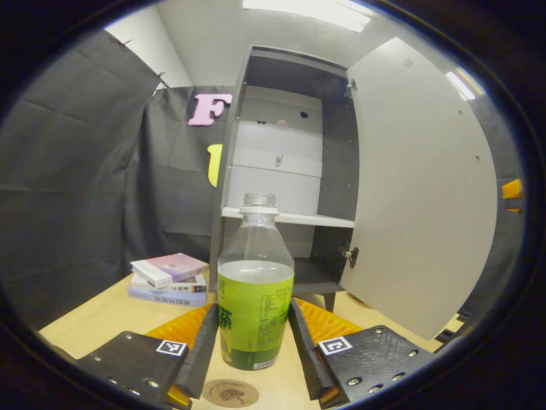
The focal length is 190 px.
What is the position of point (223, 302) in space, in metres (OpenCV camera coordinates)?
(-0.034, 0.083, 0.113)

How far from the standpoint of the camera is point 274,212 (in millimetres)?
142

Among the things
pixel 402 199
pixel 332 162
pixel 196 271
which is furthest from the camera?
pixel 332 162

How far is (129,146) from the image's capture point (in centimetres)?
79.0

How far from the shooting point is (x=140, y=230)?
833 mm

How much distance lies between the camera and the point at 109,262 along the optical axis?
0.600m

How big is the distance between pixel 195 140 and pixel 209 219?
57.7cm

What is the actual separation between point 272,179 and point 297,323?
2.087ft

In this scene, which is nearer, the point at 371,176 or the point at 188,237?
the point at 371,176

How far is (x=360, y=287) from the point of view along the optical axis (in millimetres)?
375

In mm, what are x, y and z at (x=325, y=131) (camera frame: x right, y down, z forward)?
(245, -370, 721)

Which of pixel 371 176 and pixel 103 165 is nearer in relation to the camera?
pixel 371 176

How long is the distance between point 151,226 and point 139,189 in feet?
0.844

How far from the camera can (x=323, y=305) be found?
1.732 feet

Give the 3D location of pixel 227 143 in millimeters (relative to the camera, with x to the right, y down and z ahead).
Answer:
(-97, -154, 366)

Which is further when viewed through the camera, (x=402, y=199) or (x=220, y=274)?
(x=402, y=199)

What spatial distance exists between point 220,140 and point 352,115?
2.658 ft

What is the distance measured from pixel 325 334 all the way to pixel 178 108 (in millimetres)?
1442

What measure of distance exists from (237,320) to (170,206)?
37.18 inches

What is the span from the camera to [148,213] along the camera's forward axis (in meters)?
0.842

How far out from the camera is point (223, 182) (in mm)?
373

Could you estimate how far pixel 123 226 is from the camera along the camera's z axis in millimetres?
757

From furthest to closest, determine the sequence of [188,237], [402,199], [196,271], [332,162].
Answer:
[188,237] → [332,162] → [196,271] → [402,199]
